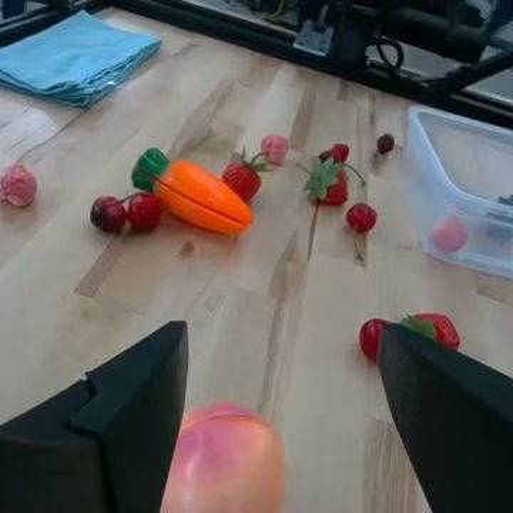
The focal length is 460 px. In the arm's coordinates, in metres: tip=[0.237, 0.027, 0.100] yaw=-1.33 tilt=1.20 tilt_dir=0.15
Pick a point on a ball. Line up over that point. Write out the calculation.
Ball: pixel (221, 456)
Going straight down, the gripper lands at: (212, 505)
Gap right in the image ~ 0.002 m
Gap up in the image ~ 0.016 m
Image right, in the arm's axes = (cos(yaw), sin(yaw)) = (cos(-1.33), sin(-1.33)) = (0.238, -0.971)
Image up, in the arm's axes = (-sin(yaw), cos(yaw)) = (0.971, 0.238)
Move = gap right * image right + gap up * image up = 0.002 * (0.238, -0.971) + 0.016 * (0.971, 0.238) = (0.016, 0.002) m
Goal = tip + move = (0.237, 0.027) + (0.016, 0.002) = (0.253, 0.029) m
Length of the move = sqrt(0.016**2 + 0.002**2) = 0.016 m
Lined up before the move (within 0.02 m)? 0.016 < 0.02, so yes
